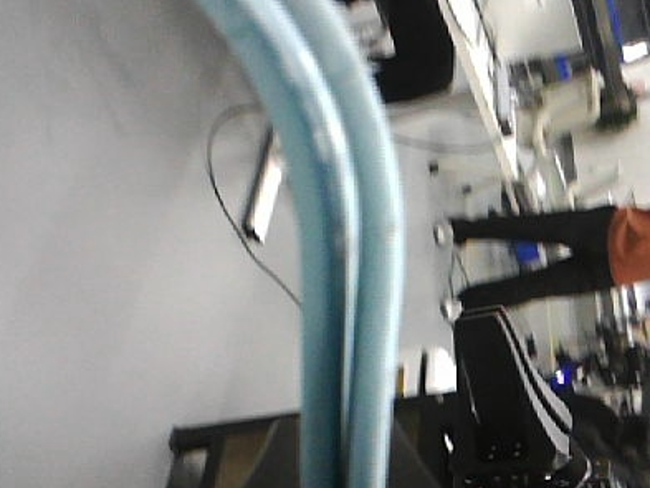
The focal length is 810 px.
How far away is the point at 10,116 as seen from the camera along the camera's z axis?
1.487 metres

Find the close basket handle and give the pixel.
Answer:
(333,204)

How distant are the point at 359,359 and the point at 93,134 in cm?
168.5

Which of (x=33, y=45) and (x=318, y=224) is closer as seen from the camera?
(x=318, y=224)

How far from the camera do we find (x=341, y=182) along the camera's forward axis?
0.288 ft

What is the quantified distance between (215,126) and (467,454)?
1.849m

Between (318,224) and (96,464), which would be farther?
(96,464)

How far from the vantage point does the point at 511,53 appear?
2.022 meters

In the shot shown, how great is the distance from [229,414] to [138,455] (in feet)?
1.169

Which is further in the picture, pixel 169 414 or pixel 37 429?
pixel 169 414

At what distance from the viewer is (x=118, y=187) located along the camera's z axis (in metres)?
1.718

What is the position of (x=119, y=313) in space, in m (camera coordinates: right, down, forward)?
(-0.408, 0.139, 1.629)

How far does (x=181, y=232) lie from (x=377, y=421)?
183.5cm

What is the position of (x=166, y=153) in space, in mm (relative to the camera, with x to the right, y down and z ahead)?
(-369, -211, 1915)

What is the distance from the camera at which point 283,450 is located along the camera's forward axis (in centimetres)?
10.1

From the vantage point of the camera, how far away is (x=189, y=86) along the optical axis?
6.826ft

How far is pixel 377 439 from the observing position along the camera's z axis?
9.4 cm

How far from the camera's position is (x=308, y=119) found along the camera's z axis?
0.290 feet
